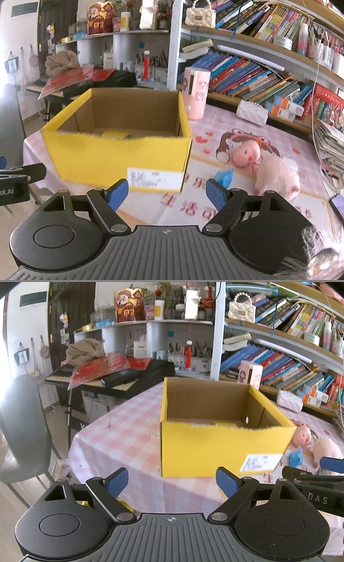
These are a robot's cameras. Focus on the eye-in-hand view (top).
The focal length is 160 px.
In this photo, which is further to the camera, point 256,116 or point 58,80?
point 58,80

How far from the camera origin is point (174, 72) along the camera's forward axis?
0.652 meters

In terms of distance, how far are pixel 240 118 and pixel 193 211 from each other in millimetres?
448

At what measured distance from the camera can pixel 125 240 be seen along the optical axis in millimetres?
49

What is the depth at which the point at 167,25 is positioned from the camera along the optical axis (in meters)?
0.633

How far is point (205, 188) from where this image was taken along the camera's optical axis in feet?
0.934

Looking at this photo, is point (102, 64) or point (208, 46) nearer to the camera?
point (208, 46)

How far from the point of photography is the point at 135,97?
1.253ft

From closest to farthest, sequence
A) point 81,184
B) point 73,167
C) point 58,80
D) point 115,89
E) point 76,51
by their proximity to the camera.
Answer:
point 73,167 → point 81,184 → point 115,89 → point 58,80 → point 76,51

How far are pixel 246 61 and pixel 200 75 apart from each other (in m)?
0.318

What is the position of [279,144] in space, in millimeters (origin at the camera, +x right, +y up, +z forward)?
(378, -6, 441)

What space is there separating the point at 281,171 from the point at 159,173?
0.220 metres

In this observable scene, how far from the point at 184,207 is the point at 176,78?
1.891 feet

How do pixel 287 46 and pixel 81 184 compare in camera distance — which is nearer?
pixel 81 184

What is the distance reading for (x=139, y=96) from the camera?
1.244 feet

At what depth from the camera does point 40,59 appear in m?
1.593

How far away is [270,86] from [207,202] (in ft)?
1.929

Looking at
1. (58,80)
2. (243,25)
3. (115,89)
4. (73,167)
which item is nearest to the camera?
(73,167)

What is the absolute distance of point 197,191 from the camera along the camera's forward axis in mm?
278

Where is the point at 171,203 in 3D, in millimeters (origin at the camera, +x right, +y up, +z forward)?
(9, -101, 253)

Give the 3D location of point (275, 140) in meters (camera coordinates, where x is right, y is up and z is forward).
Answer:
(0.377, 0.008, 0.457)

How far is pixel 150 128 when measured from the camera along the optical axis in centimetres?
43.2

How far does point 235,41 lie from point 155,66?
466mm
